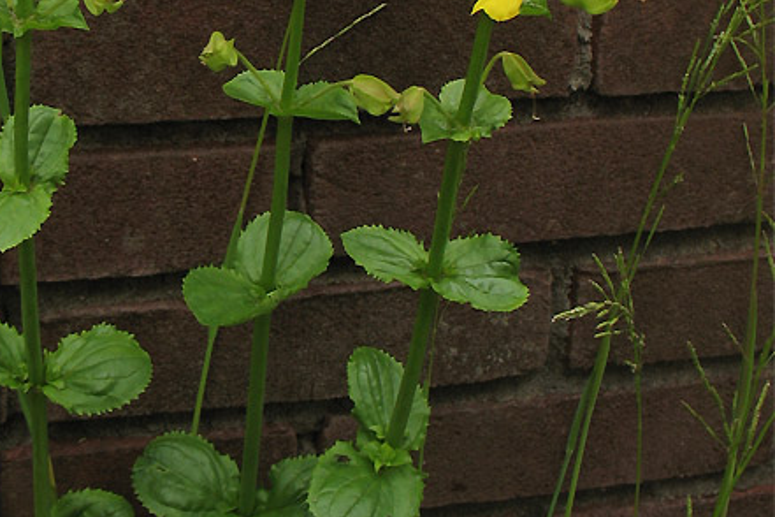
### How far do you reckon the spot at (637, 92) is from the weathered brick near (552, 174) (cm)?
5.8

### Can you tell how far the spot at (682, 34) is from the camera (cm)?
89.2

### How far apart are the spot at (682, 34) and the spot at (197, 88) in real space, point to point (cm)?
24.1

### Camera distance of the weathered brick near (552, 174) (cm)?
89.7

### How far away does the spot at (637, 92) sit from the point where this was shot (cm)?
89.4

### What is the distance between the camera and the spot at (197, 88) (cm)?
85.7

### I'm checking: the spot at (202, 185) further than 40cm from the camera?
yes

